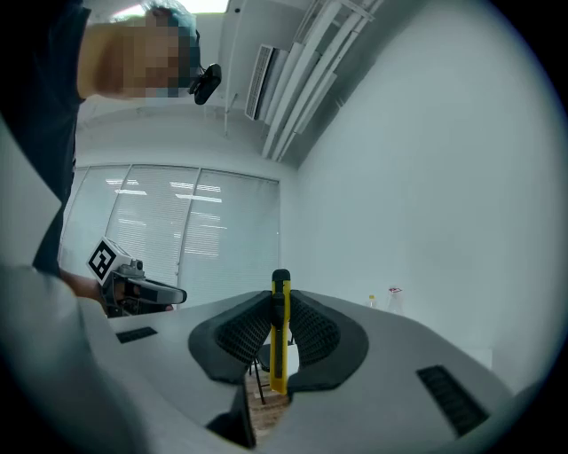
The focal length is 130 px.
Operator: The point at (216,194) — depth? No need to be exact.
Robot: about 1.6 metres
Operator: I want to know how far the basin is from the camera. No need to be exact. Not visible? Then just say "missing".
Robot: missing
